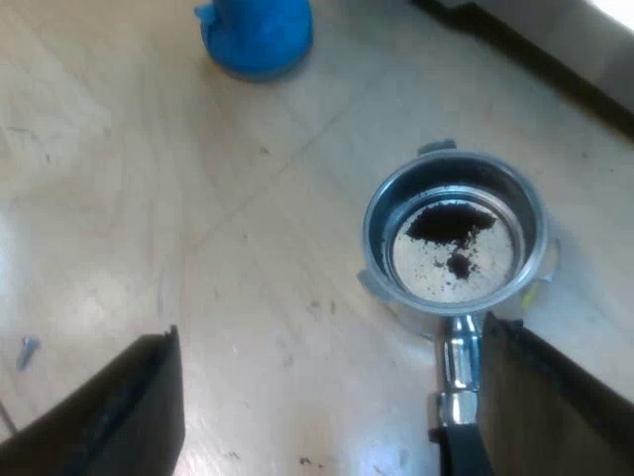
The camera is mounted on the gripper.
The straight-line distance between the metal holder seen at column 454, row 238 and the small screw seen at column 28, row 347 is 176 millimeters.
From the spot at column 93, row 329 to the machine seen at column 580, row 40 it is 215 millimeters.
The distance from the camera to the small screw seen at column 28, row 347 is 248 millimeters.
